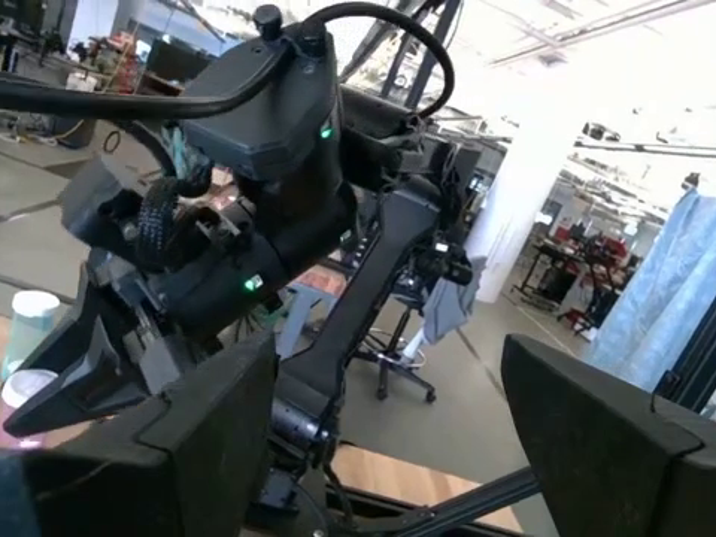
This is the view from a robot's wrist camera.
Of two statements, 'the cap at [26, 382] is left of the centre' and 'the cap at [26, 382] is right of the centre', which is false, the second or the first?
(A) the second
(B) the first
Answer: (A) the second
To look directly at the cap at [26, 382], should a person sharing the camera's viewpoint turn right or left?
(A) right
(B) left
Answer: (B) left
